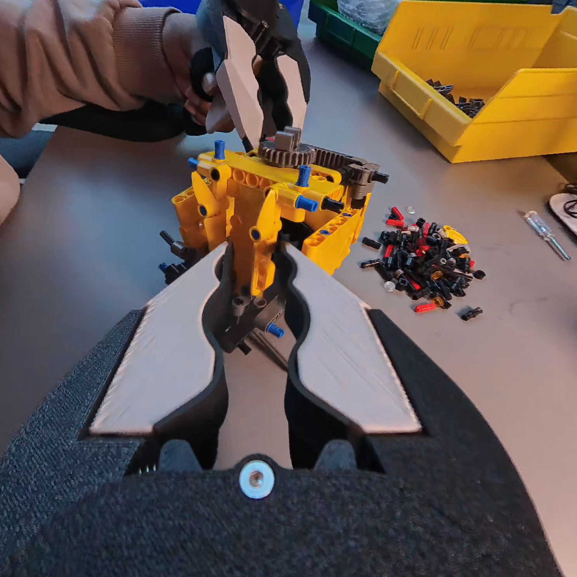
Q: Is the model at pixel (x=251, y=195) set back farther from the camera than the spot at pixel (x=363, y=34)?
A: No.
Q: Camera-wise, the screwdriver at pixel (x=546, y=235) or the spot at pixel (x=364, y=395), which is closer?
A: The spot at pixel (x=364, y=395).
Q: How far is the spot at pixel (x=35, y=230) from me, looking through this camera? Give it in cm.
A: ~23.1 cm.
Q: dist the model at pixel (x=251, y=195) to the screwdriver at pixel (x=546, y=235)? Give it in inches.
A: ~12.2 in.
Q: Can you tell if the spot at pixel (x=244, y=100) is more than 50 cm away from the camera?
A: No.
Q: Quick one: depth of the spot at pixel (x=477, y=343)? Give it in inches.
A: ~9.4 in.
